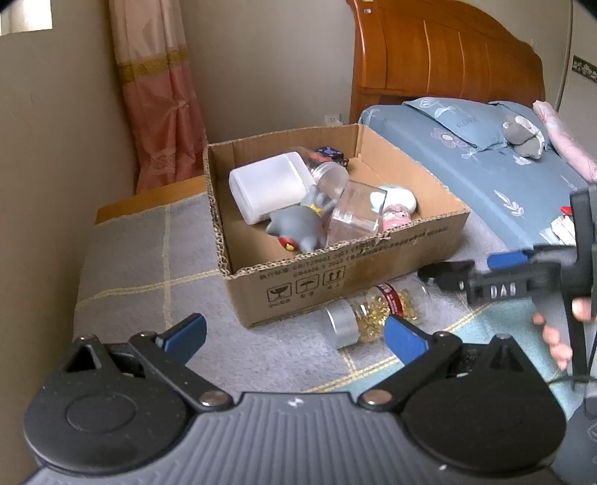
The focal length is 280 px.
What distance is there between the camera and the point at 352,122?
1156mm

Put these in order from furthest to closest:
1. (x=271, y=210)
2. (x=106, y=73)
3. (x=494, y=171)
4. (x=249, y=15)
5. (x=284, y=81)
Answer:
(x=284, y=81)
(x=249, y=15)
(x=494, y=171)
(x=106, y=73)
(x=271, y=210)

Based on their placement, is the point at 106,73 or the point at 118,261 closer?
the point at 118,261

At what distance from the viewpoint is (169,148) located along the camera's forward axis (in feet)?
2.516

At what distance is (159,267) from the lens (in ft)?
0.970

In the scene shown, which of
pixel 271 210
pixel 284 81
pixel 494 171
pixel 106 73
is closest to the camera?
pixel 271 210

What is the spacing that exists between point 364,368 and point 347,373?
1.6cm

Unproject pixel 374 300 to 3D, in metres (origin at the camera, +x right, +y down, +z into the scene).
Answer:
(0.065, 0.041, 0.219)

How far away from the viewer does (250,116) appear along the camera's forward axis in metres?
1.127

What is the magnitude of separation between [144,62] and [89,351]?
82.4cm

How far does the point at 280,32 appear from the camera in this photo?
0.888 meters

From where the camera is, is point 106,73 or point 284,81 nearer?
point 106,73

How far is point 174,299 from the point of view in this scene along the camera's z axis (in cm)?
26.7

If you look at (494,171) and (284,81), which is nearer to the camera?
(494,171)

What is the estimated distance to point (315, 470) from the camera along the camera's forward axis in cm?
3.6

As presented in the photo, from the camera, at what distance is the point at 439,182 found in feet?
0.928

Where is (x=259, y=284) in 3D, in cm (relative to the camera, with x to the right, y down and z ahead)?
(-2.7, 2.6, 20.6)

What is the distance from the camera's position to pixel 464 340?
23.1cm

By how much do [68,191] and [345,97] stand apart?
48.18 inches

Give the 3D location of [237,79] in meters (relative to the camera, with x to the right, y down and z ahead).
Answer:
(-0.242, -0.714, 0.985)

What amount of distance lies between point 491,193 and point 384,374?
659 mm

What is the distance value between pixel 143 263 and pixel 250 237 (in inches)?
5.38

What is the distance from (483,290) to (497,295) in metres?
0.013
